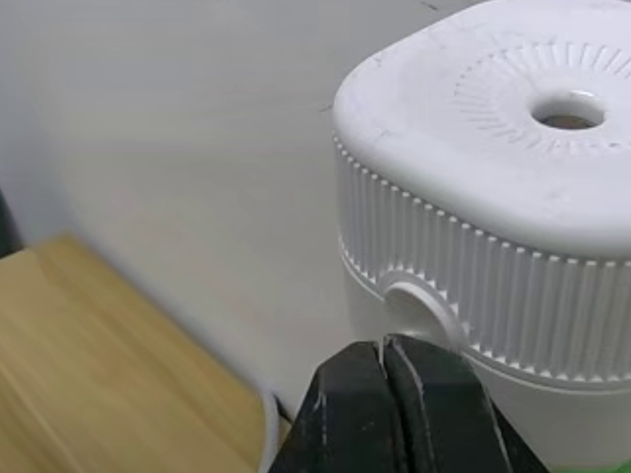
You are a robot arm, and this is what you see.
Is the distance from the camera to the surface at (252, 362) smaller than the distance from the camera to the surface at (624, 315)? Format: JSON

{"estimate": false}

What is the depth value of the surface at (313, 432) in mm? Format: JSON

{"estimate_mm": 76}

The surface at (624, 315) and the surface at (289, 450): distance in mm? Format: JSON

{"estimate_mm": 40}

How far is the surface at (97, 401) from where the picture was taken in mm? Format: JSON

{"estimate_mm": 458}

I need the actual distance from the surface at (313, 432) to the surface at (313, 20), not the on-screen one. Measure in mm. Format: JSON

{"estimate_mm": 205}

